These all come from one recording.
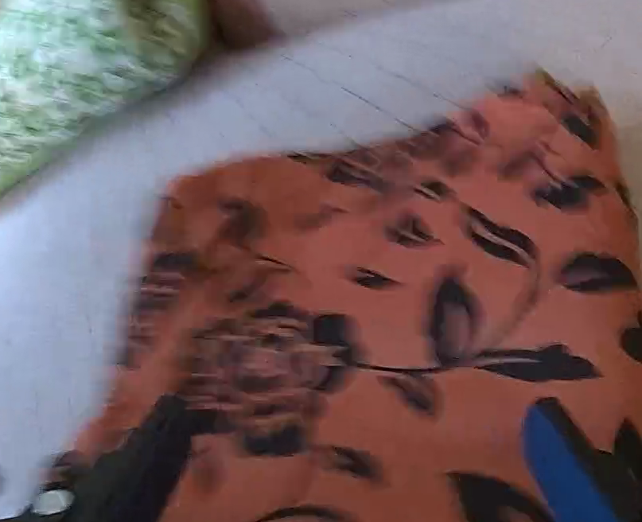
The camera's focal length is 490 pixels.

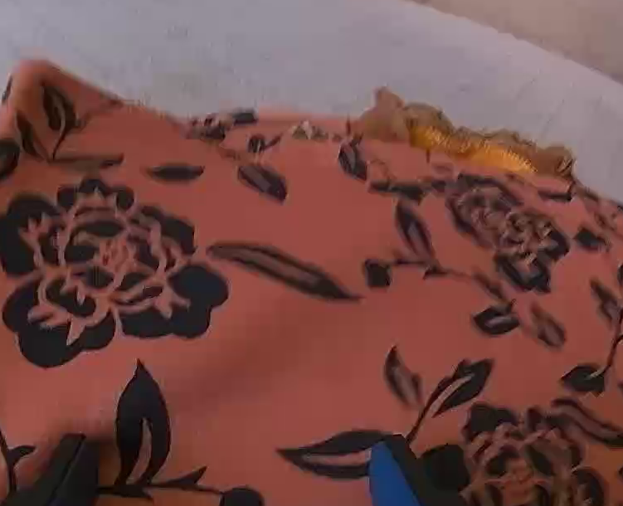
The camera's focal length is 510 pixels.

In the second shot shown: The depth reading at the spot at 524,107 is 0.378 m.
